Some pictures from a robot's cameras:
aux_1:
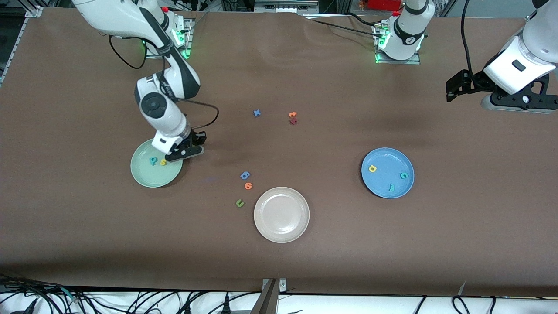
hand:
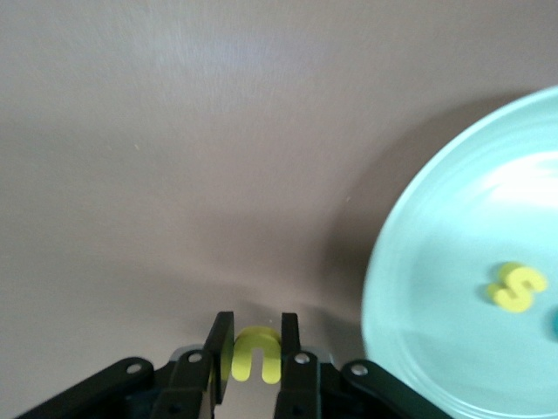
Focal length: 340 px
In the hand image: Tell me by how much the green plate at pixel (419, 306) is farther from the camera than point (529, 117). 2.7 cm
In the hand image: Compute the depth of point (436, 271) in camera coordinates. 17.4 cm
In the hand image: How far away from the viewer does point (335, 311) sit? 18.7 cm
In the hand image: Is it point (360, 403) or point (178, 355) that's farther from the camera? point (178, 355)
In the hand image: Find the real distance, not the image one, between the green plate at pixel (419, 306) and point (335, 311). 4.4 cm
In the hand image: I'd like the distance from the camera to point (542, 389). 18.5 cm
